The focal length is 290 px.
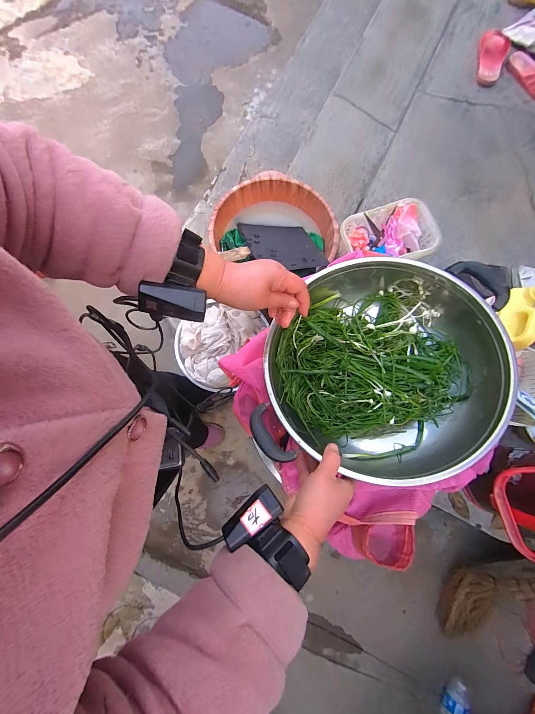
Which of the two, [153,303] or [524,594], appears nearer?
[153,303]

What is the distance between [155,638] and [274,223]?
964mm

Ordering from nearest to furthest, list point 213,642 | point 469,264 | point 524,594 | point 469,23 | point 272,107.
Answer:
point 213,642, point 469,264, point 524,594, point 469,23, point 272,107

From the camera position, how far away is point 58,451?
0.580 ft

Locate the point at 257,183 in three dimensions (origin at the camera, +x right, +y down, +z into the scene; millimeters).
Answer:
(-29, -523, 882)

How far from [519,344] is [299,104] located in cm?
138.2

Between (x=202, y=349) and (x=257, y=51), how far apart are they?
1.76m

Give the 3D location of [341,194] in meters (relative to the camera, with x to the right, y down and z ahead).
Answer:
(0.283, -0.620, 1.110)

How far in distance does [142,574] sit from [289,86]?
210.8cm

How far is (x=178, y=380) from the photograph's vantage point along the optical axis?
3.384 ft

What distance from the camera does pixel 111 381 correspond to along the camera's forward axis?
0.23 metres

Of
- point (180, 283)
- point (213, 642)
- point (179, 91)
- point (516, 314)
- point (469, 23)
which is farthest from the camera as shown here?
point (179, 91)

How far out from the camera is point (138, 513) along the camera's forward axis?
255mm

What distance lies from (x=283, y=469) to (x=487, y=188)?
3.458ft

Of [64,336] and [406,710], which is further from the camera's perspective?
[406,710]

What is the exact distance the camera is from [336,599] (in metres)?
1.10

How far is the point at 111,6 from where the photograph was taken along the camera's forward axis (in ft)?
5.26

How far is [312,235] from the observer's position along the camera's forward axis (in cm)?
92.1

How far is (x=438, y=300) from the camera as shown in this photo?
50.0 cm

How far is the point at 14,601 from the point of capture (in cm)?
14.4

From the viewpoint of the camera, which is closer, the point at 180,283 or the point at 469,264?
the point at 180,283

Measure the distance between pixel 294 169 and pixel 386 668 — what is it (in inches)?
72.32

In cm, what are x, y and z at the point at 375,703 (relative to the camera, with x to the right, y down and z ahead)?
(40.0, 128.7, 108.3)
